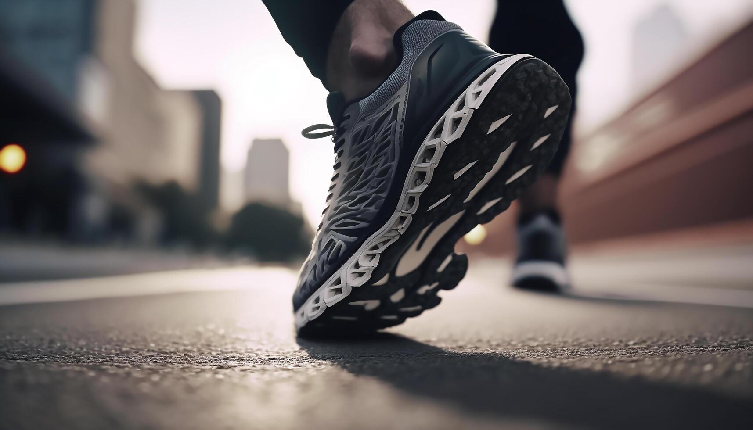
**How long is the shoe outsole near column 446, row 196 please?**
About 26.7 centimetres.

**distance from camera to the shoe upper near column 388, row 137?**
About 59.2 centimetres.

**Actual length of the white midsole near column 407, row 190, please.**
About 26.2 centimetres.

